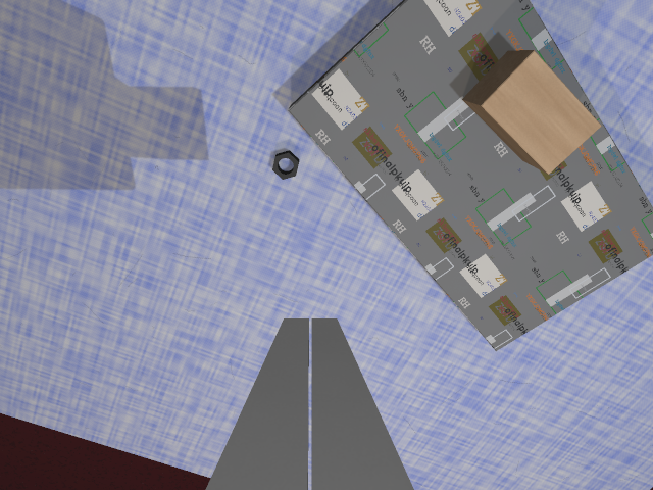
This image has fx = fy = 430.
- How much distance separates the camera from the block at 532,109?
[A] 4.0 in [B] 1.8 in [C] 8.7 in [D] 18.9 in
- C
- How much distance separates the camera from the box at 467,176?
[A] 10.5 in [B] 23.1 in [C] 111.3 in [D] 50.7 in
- A
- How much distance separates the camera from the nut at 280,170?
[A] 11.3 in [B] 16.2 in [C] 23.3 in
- A
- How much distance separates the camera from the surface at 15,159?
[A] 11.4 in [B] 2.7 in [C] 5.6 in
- A
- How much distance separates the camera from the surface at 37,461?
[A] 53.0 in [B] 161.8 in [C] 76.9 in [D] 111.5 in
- A
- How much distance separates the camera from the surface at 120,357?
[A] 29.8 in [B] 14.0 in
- B
